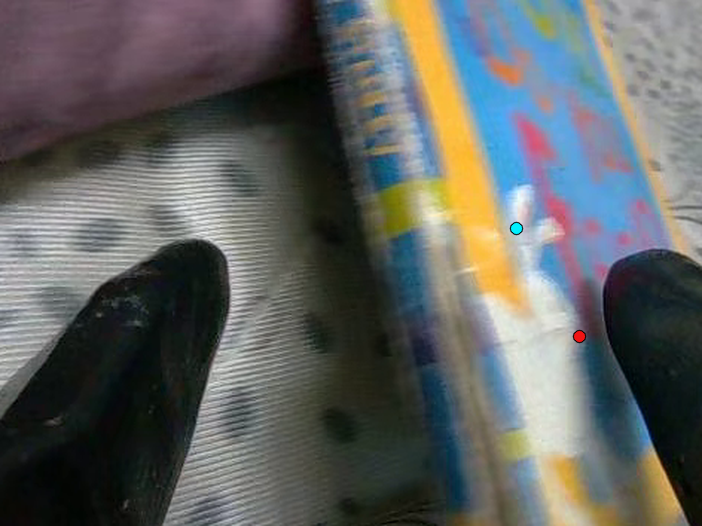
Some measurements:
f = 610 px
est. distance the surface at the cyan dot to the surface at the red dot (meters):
0.02
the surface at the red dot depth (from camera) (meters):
0.10
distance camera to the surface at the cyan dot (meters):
0.10
